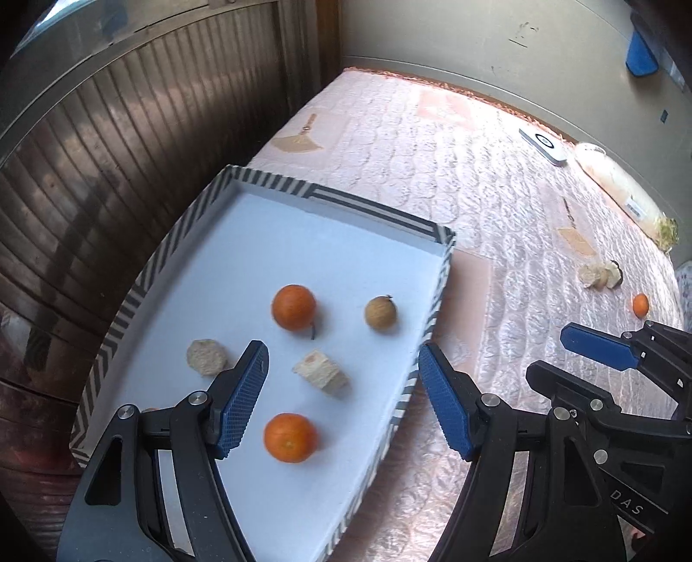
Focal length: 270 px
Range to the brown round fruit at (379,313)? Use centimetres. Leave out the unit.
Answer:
18
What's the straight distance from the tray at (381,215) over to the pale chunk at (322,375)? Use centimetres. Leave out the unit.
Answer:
13
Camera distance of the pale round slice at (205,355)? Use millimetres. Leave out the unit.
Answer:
166
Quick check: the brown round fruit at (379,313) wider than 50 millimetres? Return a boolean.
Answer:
false
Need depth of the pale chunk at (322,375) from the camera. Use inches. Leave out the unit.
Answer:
6
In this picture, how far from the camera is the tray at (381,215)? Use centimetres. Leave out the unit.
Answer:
21
